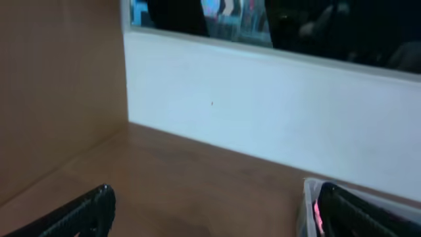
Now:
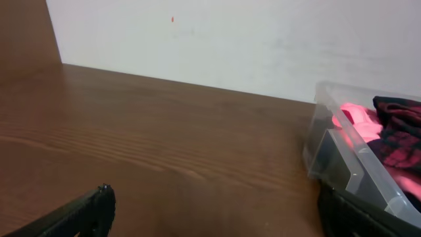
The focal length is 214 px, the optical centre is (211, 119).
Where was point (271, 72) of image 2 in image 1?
[283, 145]
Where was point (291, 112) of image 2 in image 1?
[296, 181]
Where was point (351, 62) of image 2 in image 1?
[348, 145]
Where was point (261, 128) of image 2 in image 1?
[269, 195]
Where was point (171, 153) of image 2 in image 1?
[204, 213]
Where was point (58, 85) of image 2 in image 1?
[128, 145]
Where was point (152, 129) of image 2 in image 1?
[191, 191]
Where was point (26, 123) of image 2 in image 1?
[113, 179]
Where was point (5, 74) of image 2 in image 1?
[96, 136]
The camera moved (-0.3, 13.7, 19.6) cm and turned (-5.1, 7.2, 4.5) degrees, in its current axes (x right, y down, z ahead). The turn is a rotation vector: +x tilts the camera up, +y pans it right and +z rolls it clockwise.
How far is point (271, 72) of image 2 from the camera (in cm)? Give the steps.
Match in image 1: (283, 145)
Lens distortion: small
Corrected for the turn = (283, 145) rotated by (5.1, -7.2, -4.5) degrees = (255, 121)
Disparity in y = 121 - 72 = 49 px
Pixels from centre = 121 - 119 = 2 px
Depth = (focal length × move down - pixels from centre × move ahead) / disparity = (214 × 13.7 - 2 × 19.6) / 49 = (2931.8 - 39.2) / 49 = 2892.6 / 49 = 59.0 cm
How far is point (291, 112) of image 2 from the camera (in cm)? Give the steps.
Match in image 1: (296, 181)
Lens distortion: small
Corrected for the turn = (296, 181) rotated by (5.1, -7.2, -4.5) degrees = (268, 153)
Disparity in y = 153 - 112 = 41 px
Pixels from centre = 153 - 119 = 34 px
Depth = (focal length × move down - pixels from centre × move ahead) / disparity = (214 × 13.7 - 34 × 19.6) / 41 = (2931.8 - 666.4) / 41 = 2265.4 / 41 = 55.3 cm
